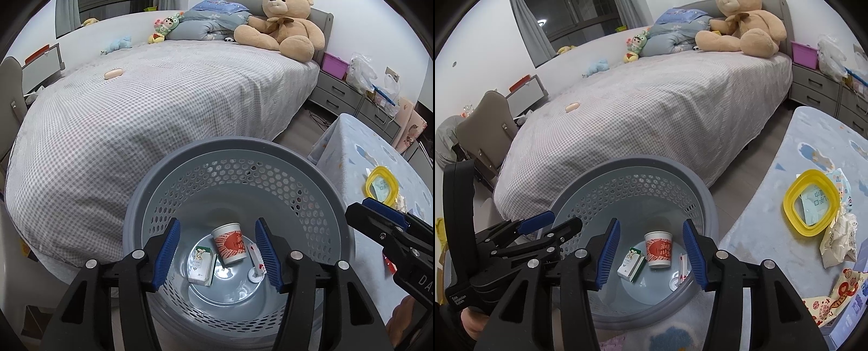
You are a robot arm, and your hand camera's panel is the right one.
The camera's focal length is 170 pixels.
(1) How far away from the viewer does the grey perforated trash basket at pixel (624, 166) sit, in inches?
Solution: 11.6in
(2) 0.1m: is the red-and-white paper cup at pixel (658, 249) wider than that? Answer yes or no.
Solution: No
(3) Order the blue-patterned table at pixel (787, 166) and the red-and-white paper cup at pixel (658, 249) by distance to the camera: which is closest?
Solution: The blue-patterned table
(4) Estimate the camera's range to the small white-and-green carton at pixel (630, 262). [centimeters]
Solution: 37.9cm
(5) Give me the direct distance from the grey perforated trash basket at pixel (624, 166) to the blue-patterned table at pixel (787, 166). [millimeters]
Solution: 277mm
